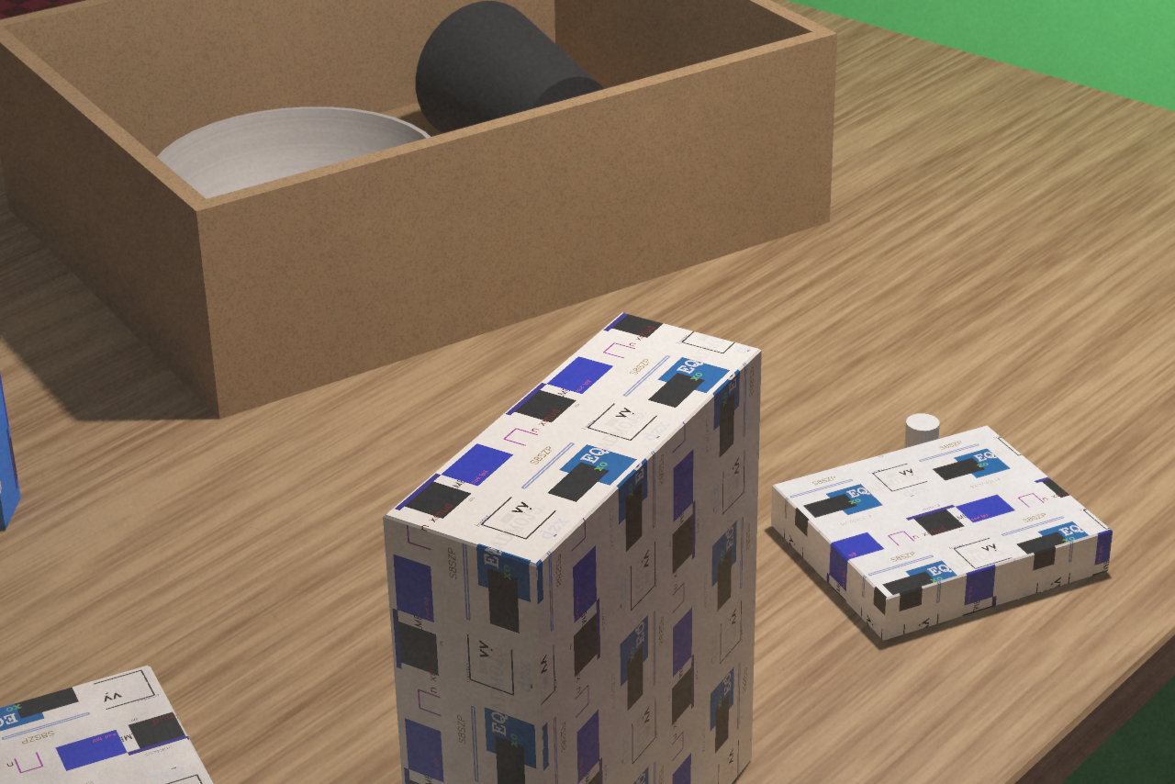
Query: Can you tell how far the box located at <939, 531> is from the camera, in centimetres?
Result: 107.7 cm.
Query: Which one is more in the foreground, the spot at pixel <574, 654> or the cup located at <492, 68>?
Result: The spot at pixel <574, 654>.
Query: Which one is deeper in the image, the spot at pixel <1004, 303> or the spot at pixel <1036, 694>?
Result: The spot at pixel <1004, 303>.
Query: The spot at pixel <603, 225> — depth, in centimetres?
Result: 130.6 cm.
